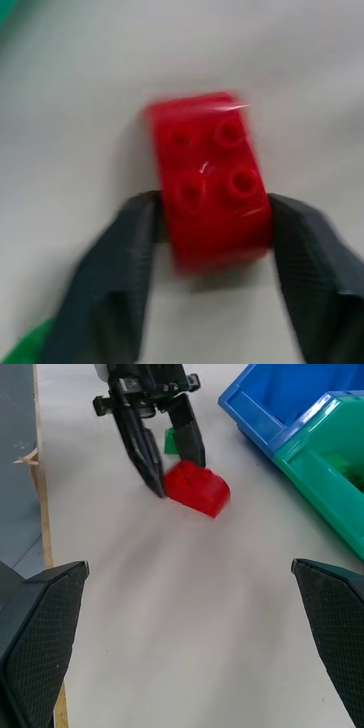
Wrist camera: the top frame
The red block near (209,183) — depth?
A. 3.5 inches
B. 7.6 inches
=> A
Where along the depth axis is the spot at (242,196), counting from the camera?
A. 7.0 inches
B. 3.4 inches
=> B
What's the depth to the spot at (270,218)?
A. 0.9 inches
B. 3.5 inches
C. 1.8 inches
D. 0.5 inches
=> B
Work out which of the spot at (112,163) and the spot at (104,241) is closer to the camera.
A. the spot at (104,241)
B. the spot at (112,163)
=> A
Depth of the spot at (297,203) from the viewer?
A. 6.2 inches
B. 11.3 inches
C. 3.4 inches
=> C
Estimate how far the spot at (297,203) lies from the red block near (209,183) in the physical scene.
=> 1.0 inches
